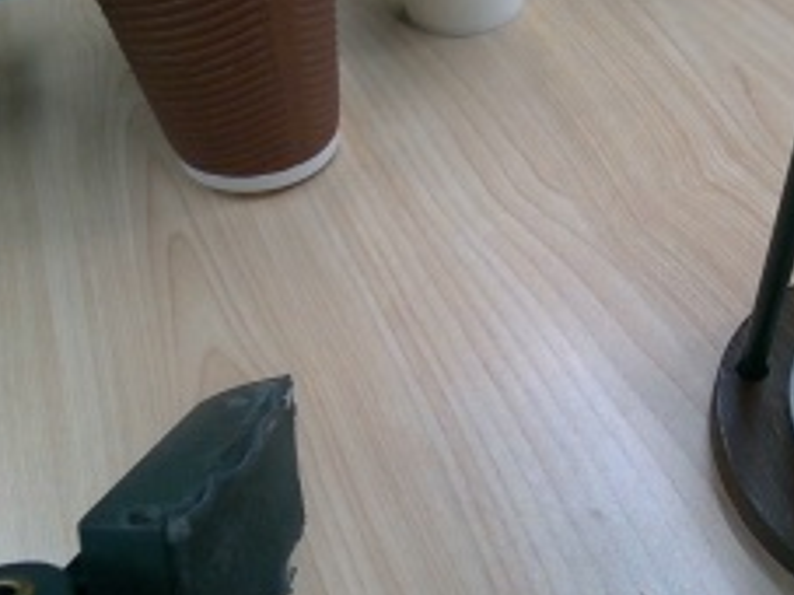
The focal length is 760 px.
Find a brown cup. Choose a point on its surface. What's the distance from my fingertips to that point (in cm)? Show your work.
Where the fingertips would meet: pixel (555, 428), depth ~ 11.2 cm
Brown cup: pixel (225, 26), depth ~ 22.3 cm
Ahead = object depth - fingertip depth = 22.3 - 11.2 = 11.1 cm
Right of the fingertips ~ -8.8 cm
Down from the fingertips ~ -11.2 cm
Straight-line distance = sqrt(ahead**2 + right**2 + down**2) = sqrt(11.1**2 + (-8.8)**2 + (-11.2)**2) = 18.1 cm
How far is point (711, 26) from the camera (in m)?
0.320
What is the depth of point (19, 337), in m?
0.250
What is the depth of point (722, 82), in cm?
29.7
